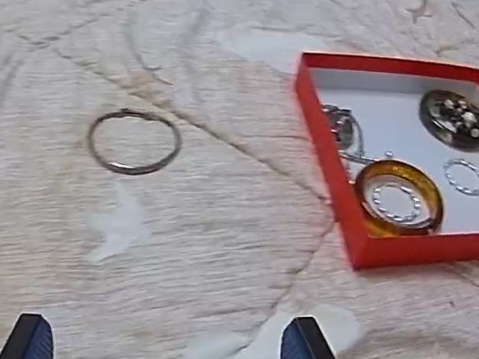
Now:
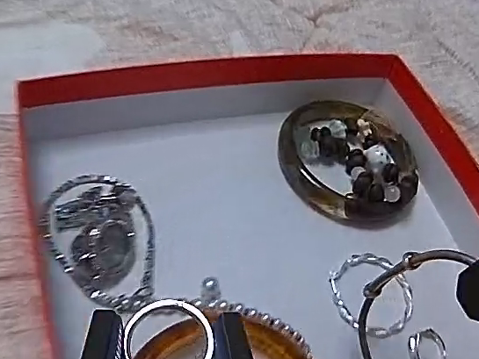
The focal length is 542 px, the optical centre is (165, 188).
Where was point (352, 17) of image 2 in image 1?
[460, 52]
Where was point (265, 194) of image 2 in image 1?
[412, 127]
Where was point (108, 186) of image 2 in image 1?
[340, 109]
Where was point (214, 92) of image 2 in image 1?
[388, 76]
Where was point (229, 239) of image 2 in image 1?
[396, 141]
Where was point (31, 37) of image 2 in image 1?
[289, 38]
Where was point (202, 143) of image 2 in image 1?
[381, 100]
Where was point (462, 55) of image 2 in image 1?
out of view
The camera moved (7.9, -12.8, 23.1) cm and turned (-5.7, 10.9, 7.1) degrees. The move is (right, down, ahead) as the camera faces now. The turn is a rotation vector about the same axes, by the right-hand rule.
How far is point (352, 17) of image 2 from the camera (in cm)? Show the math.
Same point in image 1: (460, 52)
Lens distortion: too large to triangulate
Depth ≈ 33.5 cm
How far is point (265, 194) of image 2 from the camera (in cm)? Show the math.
Same point in image 1: (412, 127)
Lens distortion: too large to triangulate
Depth ≈ 25.3 cm
